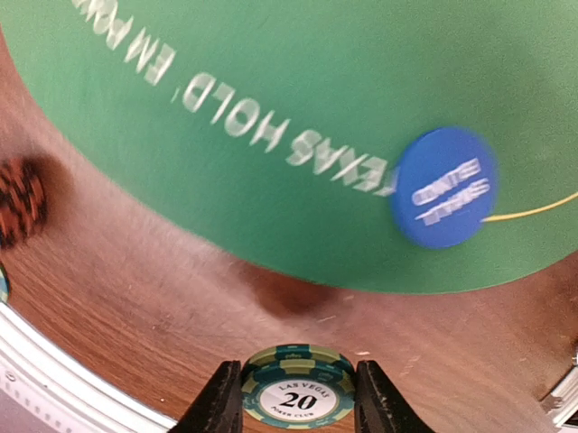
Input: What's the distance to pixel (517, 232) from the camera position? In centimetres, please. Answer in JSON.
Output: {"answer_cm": 12.0}
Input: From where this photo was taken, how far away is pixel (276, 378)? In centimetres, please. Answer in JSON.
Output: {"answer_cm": 8.2}
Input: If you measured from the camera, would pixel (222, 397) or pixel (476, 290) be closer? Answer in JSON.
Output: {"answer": "pixel (222, 397)"}
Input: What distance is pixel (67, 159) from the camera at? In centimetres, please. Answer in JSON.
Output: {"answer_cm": 10.4}
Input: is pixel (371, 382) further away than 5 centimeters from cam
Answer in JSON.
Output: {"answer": true}
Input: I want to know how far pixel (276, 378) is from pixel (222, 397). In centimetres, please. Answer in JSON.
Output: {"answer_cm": 1.8}
